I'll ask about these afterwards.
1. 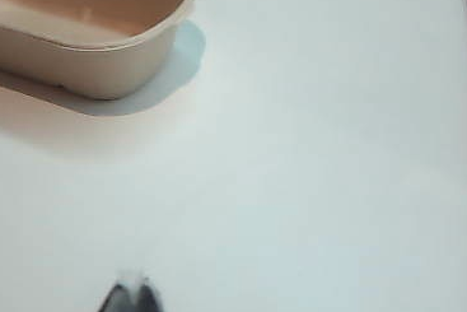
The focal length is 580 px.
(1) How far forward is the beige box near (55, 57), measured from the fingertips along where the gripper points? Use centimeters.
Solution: 20.0
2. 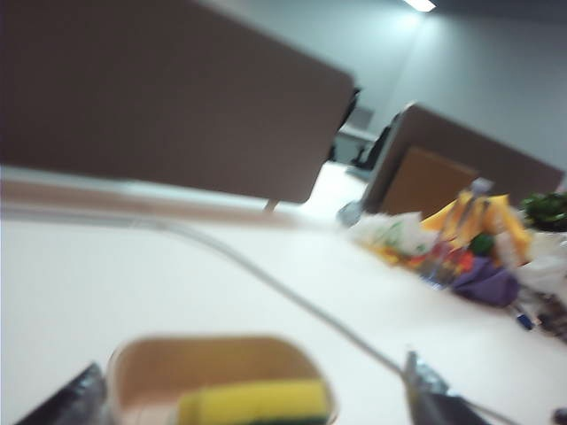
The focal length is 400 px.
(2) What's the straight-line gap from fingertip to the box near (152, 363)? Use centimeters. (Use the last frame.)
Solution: 26.8
